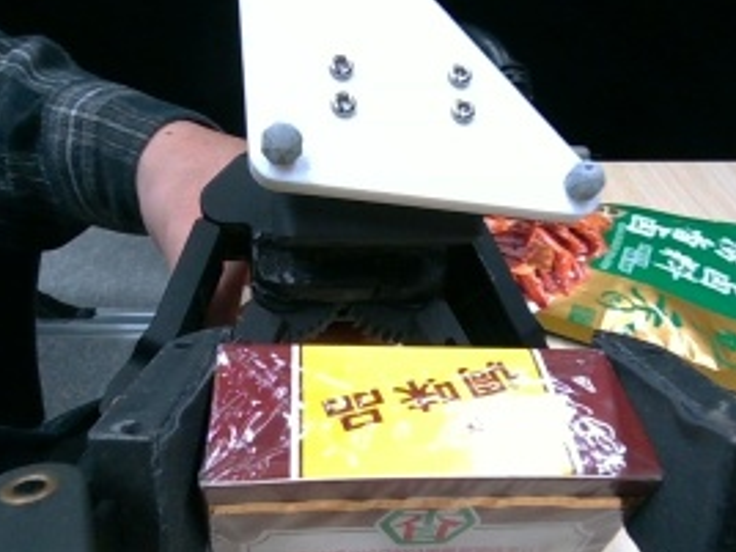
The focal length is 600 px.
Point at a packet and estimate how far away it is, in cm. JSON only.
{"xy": [726, 289], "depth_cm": 34.0}
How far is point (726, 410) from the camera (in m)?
0.073
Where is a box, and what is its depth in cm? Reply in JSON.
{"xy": [427, 473], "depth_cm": 7.1}
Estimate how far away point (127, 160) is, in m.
0.232
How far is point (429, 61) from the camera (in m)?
0.114
